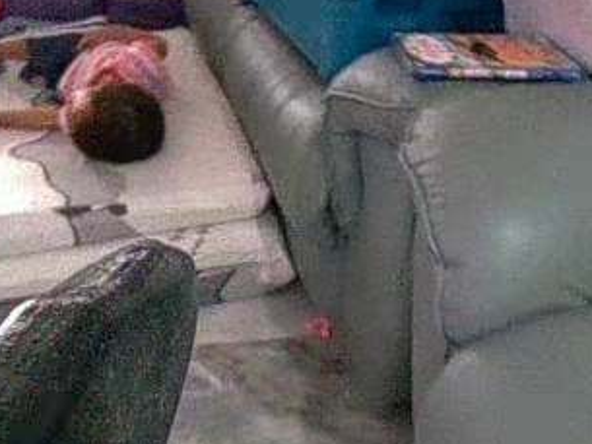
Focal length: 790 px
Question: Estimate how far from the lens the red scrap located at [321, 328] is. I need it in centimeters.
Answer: Estimated at 123.1 cm.

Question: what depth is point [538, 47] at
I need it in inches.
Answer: Roughly 31.7 in.

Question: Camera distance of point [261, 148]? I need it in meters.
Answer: I'd estimate 1.204 m.

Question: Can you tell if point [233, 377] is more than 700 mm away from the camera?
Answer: Yes

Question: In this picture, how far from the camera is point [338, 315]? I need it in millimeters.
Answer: 1103 mm, roughly.

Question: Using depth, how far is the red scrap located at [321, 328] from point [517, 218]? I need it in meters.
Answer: Straight line: 0.652 m.

